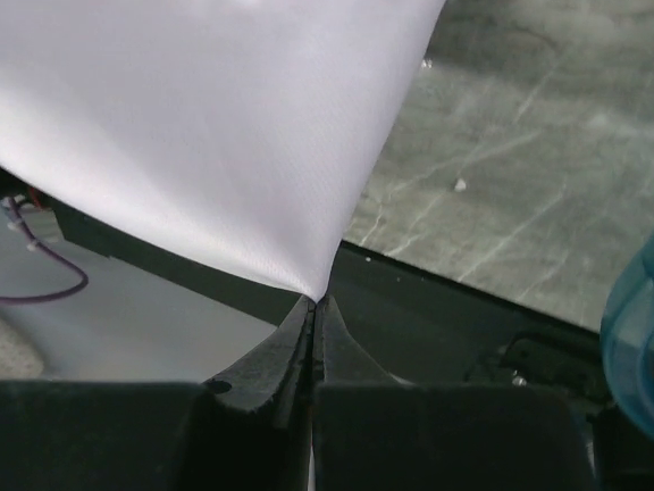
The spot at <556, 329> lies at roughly 11.9 in from the camera.
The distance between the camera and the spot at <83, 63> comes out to 8.0 in.
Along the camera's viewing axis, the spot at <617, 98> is 8.5 in out.
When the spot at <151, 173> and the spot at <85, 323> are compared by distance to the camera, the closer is the spot at <151, 173>.
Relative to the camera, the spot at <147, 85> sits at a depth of 7.9 in.
